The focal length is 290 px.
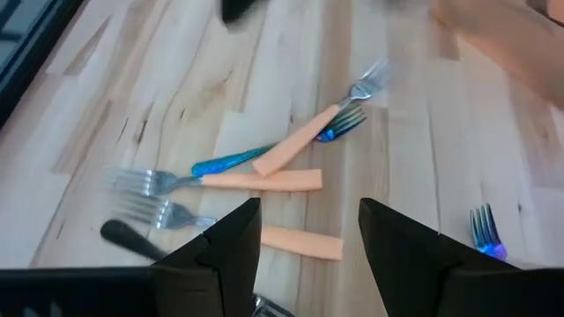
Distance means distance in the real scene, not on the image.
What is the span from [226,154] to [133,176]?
0.09 meters

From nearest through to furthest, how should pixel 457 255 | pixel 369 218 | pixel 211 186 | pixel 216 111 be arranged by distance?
pixel 457 255, pixel 369 218, pixel 211 186, pixel 216 111

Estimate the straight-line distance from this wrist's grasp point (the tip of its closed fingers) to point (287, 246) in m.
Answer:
0.14

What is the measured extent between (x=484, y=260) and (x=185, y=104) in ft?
0.99

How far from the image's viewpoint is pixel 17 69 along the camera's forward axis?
30.9 centimetres

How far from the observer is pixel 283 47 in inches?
13.53

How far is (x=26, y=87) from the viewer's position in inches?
12.43

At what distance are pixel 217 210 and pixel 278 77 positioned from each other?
0.16m

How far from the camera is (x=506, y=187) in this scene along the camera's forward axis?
0.27 metres

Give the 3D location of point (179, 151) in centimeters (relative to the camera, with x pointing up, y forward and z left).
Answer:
(0.9, 28.6, 10.6)

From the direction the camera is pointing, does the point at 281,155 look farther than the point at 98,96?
No

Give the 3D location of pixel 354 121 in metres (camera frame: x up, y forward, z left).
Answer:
(0.042, 0.301, -0.074)

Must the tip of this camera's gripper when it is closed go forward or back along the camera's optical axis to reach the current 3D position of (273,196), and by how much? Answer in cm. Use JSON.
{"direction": "forward", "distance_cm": 15.7}

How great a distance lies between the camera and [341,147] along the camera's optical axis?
28.8 centimetres

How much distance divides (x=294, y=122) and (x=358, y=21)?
0.568ft

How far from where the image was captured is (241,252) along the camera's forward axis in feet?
0.25

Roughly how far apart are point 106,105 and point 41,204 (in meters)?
0.12

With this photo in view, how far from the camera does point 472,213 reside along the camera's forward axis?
0.26 meters

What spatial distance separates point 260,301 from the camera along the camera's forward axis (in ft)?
0.75

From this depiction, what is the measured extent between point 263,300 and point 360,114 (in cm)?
20.4

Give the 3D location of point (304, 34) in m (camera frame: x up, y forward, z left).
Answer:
(0.157, 0.352, -0.024)

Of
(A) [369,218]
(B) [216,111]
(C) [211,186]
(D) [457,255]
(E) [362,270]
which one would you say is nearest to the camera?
(D) [457,255]

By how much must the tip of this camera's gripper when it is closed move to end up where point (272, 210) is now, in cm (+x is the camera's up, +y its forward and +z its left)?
(-2.6, 15.2, 2.1)

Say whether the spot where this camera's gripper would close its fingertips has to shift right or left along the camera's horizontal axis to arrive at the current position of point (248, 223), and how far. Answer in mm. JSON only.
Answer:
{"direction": "left", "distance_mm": 20}

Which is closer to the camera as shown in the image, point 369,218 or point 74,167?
point 369,218

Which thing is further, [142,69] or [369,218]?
[142,69]

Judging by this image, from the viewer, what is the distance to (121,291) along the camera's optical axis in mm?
36
